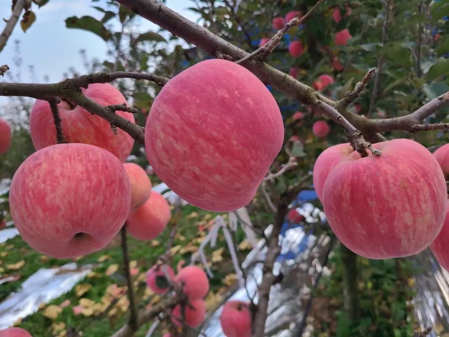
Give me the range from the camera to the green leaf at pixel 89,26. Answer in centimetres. Roughly 48.7 centimetres.
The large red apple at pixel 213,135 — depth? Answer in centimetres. 25.2 centimetres or so.
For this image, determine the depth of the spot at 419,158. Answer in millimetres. Its depth is about 276 millimetres.
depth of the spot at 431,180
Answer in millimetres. I'd estimate 274 millimetres.
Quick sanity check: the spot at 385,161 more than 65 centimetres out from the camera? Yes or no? No
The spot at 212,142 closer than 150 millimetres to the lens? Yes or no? No
